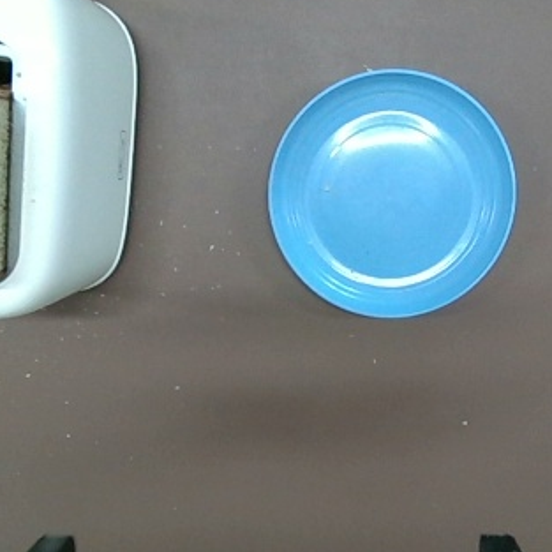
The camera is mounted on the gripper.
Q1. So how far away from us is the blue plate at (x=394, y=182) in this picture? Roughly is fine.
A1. 22 inches

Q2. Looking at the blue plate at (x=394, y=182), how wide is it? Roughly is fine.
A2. 8 inches

